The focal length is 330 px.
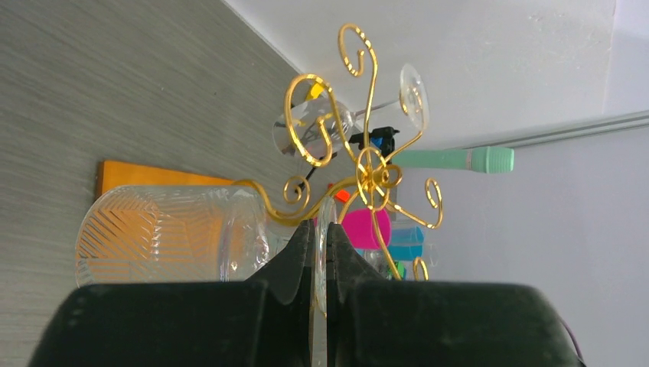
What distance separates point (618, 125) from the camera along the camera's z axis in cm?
83.5

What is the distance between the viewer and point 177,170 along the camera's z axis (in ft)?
1.588

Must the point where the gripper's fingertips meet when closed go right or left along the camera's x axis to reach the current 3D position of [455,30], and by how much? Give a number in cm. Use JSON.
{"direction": "right", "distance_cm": 26.2}

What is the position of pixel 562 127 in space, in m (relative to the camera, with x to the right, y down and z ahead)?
(0.655, -0.157, 0.899)

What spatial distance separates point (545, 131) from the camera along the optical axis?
0.922 m

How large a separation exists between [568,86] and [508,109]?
134 mm

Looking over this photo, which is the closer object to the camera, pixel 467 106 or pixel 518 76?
pixel 518 76

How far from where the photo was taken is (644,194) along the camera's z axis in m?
0.773

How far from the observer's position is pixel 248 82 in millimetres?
627

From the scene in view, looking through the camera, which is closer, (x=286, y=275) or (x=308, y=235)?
(x=286, y=275)

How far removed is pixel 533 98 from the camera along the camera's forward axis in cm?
80.9

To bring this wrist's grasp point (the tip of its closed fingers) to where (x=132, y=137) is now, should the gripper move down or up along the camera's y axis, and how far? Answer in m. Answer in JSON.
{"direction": "up", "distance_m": 0.081}

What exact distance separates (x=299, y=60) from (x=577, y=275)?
84.4cm

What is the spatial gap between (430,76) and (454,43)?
0.107 m

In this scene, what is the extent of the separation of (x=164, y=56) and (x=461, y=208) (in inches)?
34.91

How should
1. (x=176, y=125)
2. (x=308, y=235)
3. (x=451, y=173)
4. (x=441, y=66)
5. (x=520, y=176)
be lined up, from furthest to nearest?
(x=451, y=173) > (x=520, y=176) > (x=441, y=66) > (x=176, y=125) > (x=308, y=235)

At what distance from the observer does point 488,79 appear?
2.506 ft

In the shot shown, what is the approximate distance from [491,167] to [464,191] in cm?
53.3

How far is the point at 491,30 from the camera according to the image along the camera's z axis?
2.098 feet

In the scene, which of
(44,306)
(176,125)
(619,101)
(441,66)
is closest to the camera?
(44,306)

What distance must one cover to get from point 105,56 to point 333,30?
16.44 inches

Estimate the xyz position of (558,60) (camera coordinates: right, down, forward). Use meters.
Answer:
(0.494, -0.263, 0.691)

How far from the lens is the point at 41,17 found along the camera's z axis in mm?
375

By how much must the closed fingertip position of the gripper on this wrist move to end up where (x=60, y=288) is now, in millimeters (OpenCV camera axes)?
(-282, 94, 204)

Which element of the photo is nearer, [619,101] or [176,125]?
[176,125]

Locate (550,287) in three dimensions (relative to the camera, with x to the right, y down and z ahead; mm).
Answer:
(567, 258, 821)

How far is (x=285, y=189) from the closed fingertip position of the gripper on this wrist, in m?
0.494
